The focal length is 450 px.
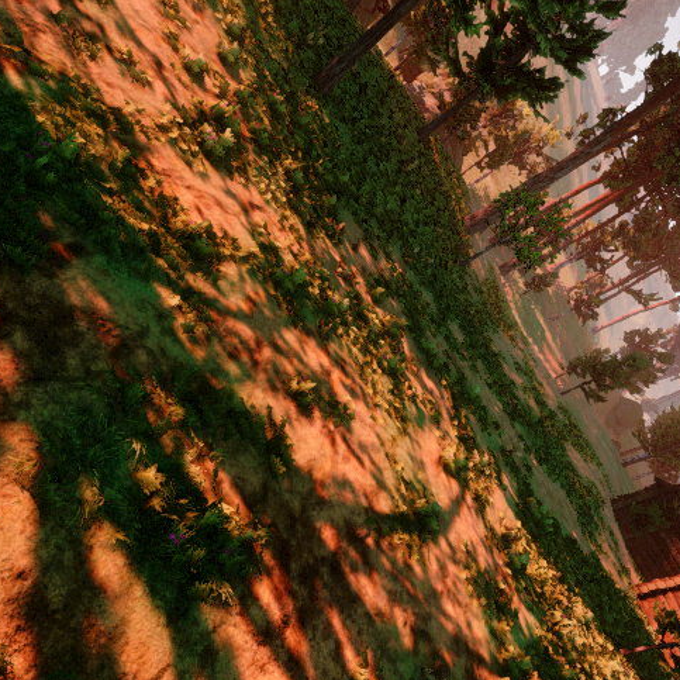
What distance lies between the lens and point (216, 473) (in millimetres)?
4750

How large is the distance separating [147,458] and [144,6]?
949 cm

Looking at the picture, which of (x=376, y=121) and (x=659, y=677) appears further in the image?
(x=376, y=121)

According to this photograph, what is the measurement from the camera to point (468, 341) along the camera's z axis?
18.9 meters

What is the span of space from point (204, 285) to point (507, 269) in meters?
39.4

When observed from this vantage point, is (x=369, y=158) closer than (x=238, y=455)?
No

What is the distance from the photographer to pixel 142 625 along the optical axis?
3.35 meters

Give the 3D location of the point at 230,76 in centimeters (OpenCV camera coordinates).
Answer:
(-270, -638, 1112)

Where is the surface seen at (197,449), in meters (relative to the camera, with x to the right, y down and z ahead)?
(-1.52, 1.18, 4.67)

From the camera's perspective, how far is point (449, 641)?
6.78m

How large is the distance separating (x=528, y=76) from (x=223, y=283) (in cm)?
2198

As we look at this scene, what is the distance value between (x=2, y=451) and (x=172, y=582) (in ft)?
5.74

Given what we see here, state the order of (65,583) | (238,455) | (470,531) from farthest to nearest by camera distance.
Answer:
1. (470,531)
2. (238,455)
3. (65,583)

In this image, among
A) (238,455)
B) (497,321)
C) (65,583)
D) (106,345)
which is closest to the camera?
(65,583)

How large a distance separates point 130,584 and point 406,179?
20.0 m

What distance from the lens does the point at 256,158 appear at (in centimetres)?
1050

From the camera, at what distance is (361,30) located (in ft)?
78.2

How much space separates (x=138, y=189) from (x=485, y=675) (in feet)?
30.0

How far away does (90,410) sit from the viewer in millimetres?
3948

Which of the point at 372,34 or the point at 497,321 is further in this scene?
the point at 497,321

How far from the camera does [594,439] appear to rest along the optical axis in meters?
38.3

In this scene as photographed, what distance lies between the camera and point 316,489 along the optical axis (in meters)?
6.12

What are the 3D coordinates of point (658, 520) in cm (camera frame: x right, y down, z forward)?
(1776, 1016, 2576)
